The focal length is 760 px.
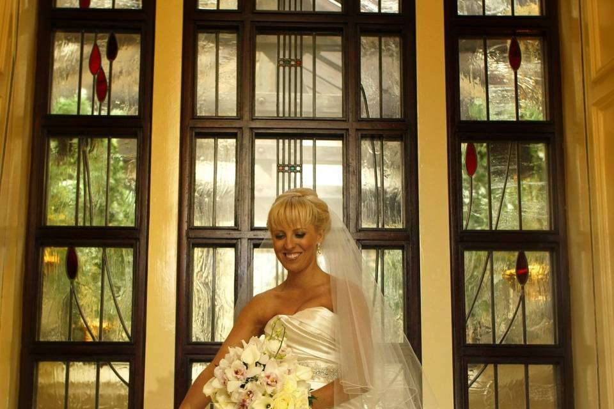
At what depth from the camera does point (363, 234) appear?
4145 millimetres

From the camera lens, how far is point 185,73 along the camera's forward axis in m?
4.23

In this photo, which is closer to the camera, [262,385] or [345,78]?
[262,385]

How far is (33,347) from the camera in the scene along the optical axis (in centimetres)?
399

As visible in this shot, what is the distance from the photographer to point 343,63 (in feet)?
14.1

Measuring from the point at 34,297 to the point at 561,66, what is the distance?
317 centimetres

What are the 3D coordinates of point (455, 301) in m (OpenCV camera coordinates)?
(0.79, 0.52, 4.03)

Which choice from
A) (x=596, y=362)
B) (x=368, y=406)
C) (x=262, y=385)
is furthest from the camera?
(x=596, y=362)

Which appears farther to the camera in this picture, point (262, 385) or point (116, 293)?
point (116, 293)

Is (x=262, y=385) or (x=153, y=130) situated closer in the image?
(x=262, y=385)

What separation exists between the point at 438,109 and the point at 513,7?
82cm

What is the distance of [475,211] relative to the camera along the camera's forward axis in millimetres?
4219

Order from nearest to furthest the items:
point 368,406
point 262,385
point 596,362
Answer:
point 262,385 < point 368,406 < point 596,362

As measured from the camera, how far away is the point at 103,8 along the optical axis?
14.1 feet

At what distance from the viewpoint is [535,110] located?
4.34m

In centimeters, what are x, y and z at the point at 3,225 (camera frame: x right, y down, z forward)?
(-153, 10, 381)

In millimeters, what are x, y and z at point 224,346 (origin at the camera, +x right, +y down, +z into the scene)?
(-359, 615, 3285)

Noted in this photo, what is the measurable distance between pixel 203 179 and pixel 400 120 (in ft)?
3.78

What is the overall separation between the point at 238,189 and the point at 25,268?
121cm

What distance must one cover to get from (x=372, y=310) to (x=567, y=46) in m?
2.05

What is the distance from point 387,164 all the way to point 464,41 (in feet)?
2.83

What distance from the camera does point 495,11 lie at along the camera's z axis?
14.5ft

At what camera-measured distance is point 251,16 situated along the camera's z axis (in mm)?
4297
